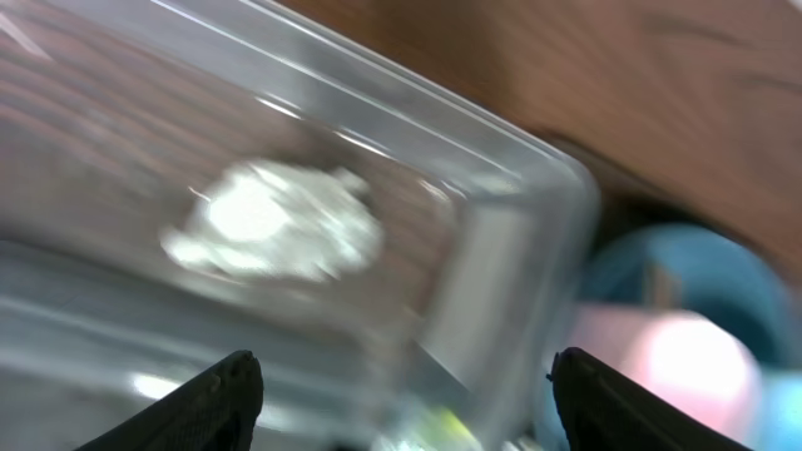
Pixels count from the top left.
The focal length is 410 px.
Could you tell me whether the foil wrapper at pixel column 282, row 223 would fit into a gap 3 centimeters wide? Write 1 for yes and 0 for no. 0
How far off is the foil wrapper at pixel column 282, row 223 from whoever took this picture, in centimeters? Approximately 22 centimeters.
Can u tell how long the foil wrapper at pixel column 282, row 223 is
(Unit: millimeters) It's 103 millimeters long.
